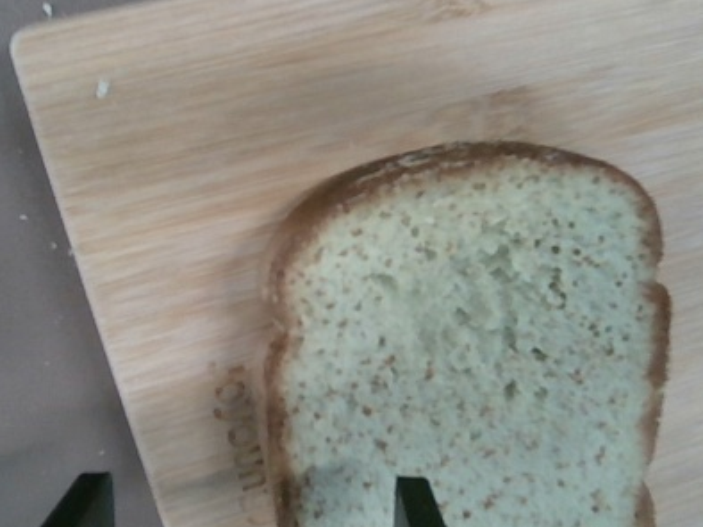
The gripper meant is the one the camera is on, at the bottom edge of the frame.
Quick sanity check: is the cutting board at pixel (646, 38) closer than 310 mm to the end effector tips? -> yes
